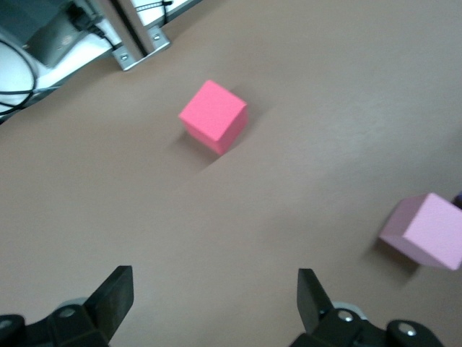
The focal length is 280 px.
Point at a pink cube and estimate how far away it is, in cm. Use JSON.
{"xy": [214, 117], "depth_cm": 34.1}
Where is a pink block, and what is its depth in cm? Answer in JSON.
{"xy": [424, 227], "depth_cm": 29.6}
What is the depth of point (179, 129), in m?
0.404
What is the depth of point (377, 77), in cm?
40.0
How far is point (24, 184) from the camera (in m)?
0.404
